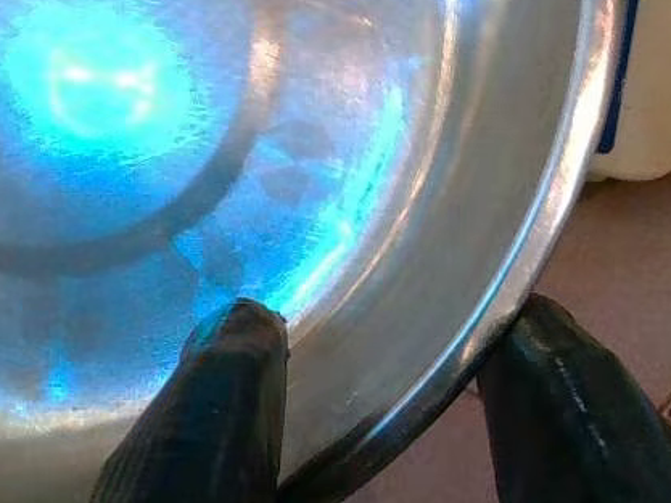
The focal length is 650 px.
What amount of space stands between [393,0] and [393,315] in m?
0.06

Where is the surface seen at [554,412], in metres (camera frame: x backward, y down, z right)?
(-0.069, 0.017, 0.024)

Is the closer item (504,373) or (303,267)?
(504,373)

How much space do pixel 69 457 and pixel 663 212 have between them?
0.733 feet

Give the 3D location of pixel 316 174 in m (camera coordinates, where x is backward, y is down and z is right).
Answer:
(-0.127, -0.015, -0.004)

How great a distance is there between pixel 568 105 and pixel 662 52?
0.15 metres

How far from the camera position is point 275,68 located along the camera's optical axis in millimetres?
128

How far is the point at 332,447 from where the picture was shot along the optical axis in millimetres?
88

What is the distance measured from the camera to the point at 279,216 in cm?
12.7

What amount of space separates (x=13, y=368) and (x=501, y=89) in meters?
0.10

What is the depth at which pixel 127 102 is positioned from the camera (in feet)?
0.41

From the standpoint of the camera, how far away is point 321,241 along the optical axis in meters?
0.13

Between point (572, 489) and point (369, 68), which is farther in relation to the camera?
point (369, 68)

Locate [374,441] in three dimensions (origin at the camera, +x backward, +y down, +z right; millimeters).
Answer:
(-87, 26, 5)

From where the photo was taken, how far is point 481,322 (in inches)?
3.34

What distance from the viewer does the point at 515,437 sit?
0.08 meters

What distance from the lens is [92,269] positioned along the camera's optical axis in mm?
126

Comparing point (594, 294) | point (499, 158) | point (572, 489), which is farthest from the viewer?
point (594, 294)

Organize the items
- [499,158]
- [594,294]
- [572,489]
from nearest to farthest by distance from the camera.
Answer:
[572,489] < [499,158] < [594,294]

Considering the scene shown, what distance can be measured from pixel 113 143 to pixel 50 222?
2.0cm

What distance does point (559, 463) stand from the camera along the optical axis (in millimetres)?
68

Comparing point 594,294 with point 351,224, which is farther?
point 594,294

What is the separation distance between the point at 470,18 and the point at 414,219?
0.124 ft
